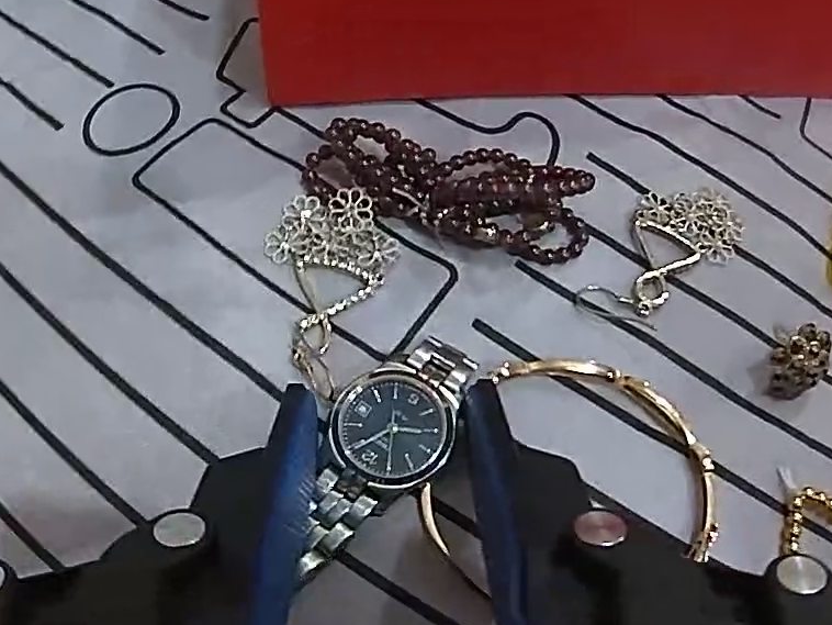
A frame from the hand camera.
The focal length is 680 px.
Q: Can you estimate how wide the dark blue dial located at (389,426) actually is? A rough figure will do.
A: Approx. 22 millimetres
